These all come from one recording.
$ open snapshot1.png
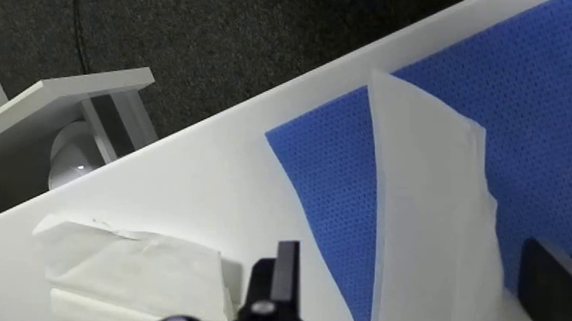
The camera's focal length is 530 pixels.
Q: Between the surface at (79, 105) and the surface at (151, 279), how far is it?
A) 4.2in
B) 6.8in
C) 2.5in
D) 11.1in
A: D
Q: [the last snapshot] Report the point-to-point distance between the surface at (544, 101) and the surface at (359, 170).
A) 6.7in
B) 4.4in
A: B
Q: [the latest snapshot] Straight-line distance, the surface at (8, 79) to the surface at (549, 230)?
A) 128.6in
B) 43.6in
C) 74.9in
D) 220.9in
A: C
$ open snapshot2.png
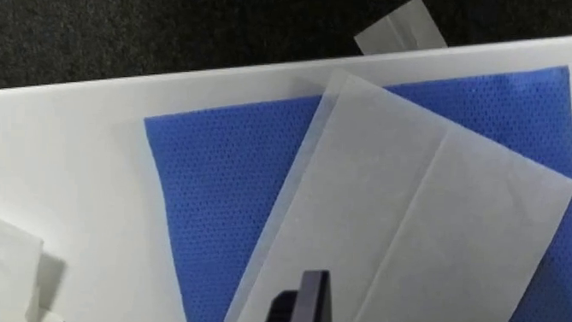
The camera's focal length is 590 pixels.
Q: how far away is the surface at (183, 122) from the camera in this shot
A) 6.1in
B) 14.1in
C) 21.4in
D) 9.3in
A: B
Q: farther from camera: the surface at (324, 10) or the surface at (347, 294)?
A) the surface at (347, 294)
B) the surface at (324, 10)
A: B
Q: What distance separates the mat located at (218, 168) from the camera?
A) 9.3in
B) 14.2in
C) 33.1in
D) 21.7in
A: B
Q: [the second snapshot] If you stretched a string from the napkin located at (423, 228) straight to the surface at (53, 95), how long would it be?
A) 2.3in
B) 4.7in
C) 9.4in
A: C
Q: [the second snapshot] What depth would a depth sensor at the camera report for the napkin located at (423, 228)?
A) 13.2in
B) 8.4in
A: A
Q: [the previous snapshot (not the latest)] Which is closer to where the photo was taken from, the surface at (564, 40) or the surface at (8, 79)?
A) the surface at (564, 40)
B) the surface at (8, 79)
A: A
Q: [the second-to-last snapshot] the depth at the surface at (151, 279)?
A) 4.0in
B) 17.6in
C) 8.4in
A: B
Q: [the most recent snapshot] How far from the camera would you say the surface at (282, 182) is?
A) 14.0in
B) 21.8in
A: A
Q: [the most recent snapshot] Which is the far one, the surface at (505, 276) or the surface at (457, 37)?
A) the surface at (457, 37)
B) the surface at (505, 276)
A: A
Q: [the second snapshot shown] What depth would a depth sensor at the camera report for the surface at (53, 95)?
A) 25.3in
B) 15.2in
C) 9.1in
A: B
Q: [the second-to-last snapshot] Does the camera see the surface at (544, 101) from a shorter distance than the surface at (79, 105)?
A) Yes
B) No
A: A
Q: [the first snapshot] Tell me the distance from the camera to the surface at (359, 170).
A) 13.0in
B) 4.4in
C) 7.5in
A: A
